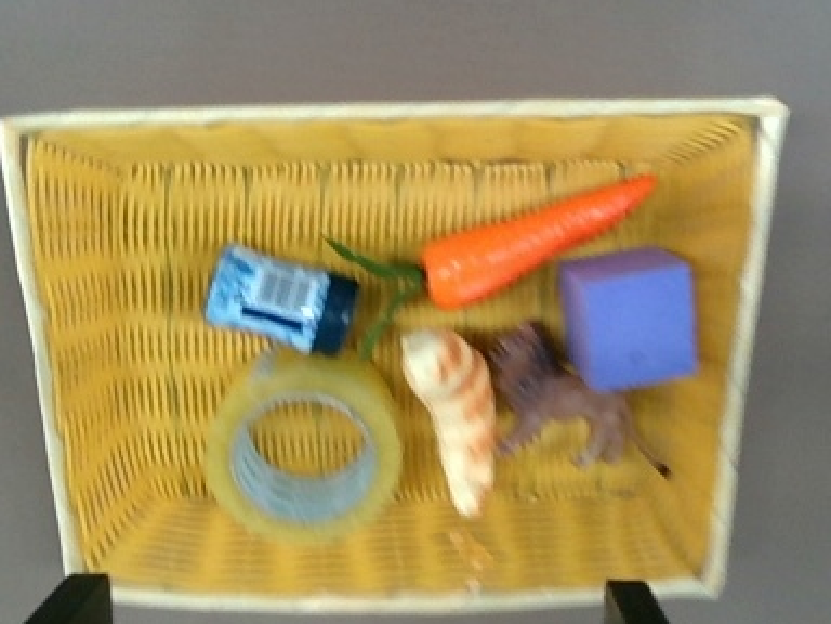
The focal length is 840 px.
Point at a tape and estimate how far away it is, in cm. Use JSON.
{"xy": [301, 508], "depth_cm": 49.6}
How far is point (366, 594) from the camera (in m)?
0.487
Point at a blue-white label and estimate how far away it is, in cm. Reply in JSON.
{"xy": [265, 295], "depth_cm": 45.0}
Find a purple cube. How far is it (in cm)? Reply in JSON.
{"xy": [628, 300], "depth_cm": 43.9}
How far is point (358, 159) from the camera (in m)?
0.461
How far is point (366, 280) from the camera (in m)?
0.489
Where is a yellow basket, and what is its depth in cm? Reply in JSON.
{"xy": [124, 202], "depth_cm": 47.0}
